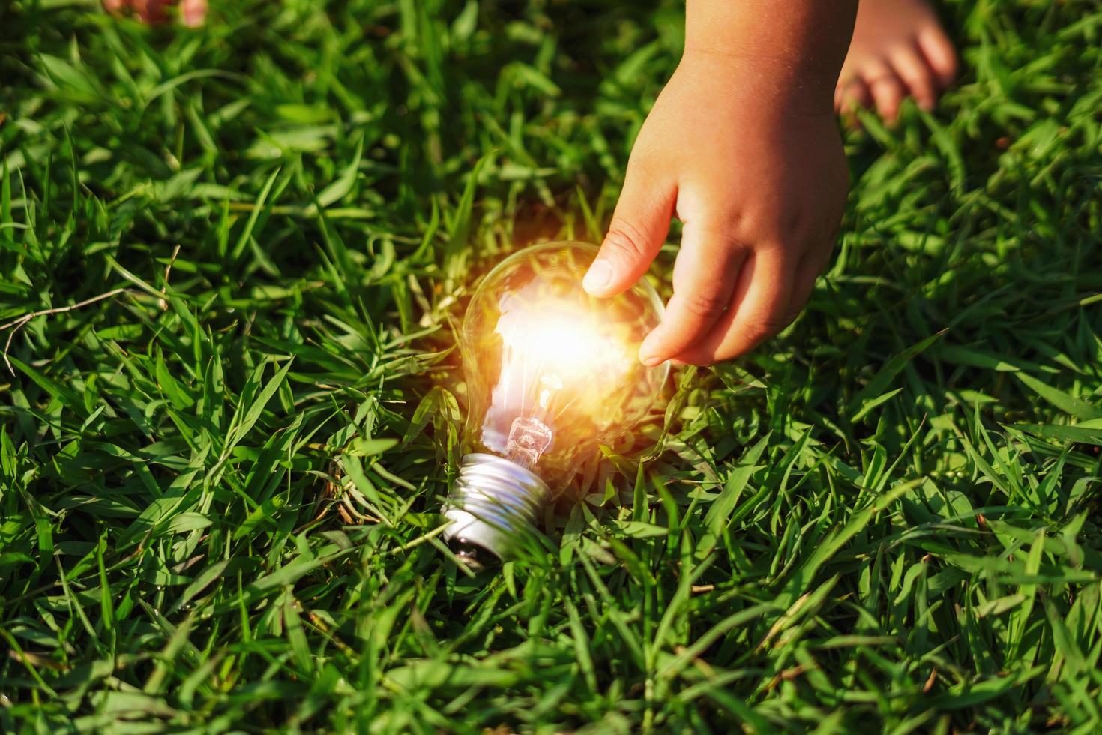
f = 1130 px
In this image, the depth of the glass bulb envelope is roughly 31.9 cm.
Comparing how far the surface at x=1055, y=361 and the metal screw base of bulb are from the camera, the farther is the surface at x=1055, y=361.
The surface at x=573, y=310 lies at roughly 33.1 cm from the camera.
The z-distance from the camera to the surface at x=360, y=85 is 40.3 cm.
The Euclidean distance from the glass bulb envelope at pixel x=543, y=387 to the metal screw base of bulb at pixel x=492, y=506 measures 4.1 cm.
As the crow flies, the surface at x=573, y=310 to the surface at x=35, y=442 is 15.9 cm.
The direct distance between the surface at x=360, y=85 and the surface at x=1055, y=361 works out to 25.0 cm.
In this image, the depth of the surface at x=35, y=442 is roughly 32.4 cm.
